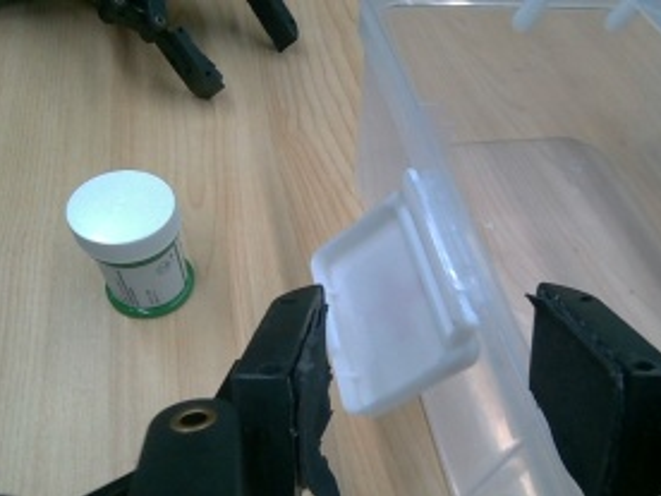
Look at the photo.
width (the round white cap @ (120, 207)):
40 millimeters
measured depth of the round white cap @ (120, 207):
204 millimeters
